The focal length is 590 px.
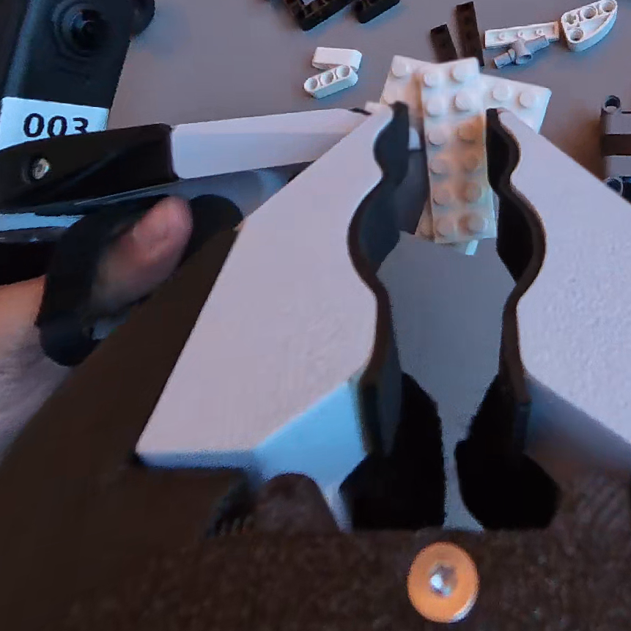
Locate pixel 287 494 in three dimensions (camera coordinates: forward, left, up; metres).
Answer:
(0.067, 0.001, -0.017)

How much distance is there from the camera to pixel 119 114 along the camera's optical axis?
316 millimetres

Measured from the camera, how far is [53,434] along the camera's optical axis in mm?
79

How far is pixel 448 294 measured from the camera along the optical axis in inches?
9.06

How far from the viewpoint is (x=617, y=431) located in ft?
0.21

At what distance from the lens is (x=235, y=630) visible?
0.06m

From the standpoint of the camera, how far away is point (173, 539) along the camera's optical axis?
0.07 meters

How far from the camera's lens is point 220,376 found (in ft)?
0.26

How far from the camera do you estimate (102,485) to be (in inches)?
2.87

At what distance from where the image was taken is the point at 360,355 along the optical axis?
0.255ft
